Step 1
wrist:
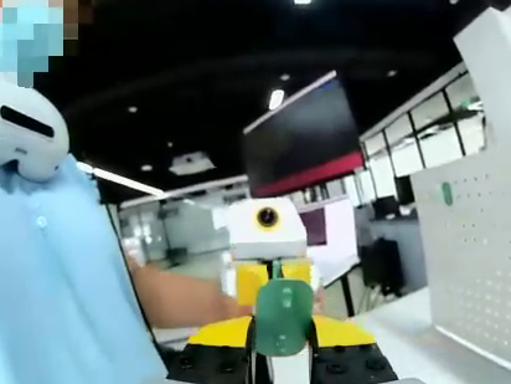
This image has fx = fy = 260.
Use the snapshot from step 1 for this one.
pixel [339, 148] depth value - 80.4 cm
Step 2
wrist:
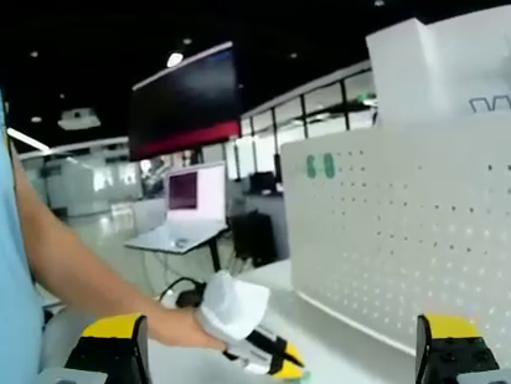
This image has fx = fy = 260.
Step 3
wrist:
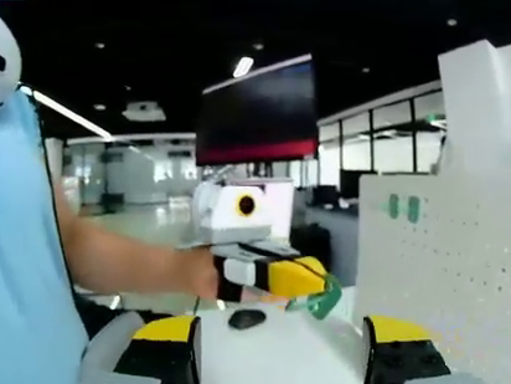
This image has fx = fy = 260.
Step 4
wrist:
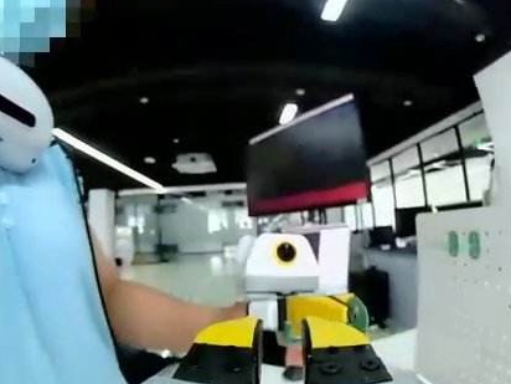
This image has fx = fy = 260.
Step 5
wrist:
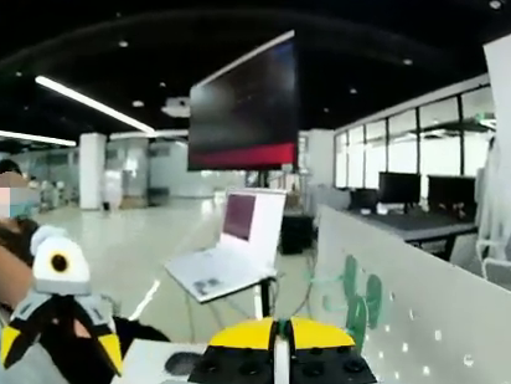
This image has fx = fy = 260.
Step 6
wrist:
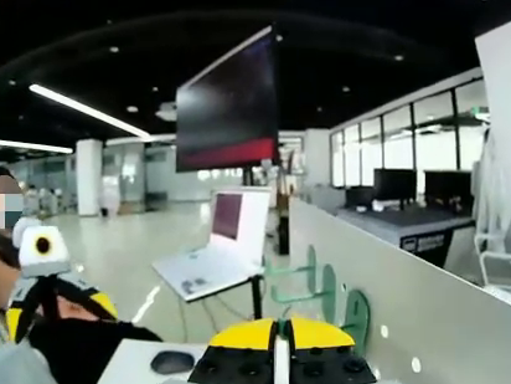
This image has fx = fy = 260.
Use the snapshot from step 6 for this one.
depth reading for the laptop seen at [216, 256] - 86.5 cm
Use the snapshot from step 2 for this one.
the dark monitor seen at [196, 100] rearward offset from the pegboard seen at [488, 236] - 65.9 cm
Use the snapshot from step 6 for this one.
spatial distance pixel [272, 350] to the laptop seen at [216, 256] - 81.4 cm
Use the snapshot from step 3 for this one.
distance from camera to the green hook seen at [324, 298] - 18.3 cm
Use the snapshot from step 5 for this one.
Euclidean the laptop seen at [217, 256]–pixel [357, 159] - 480.3 cm
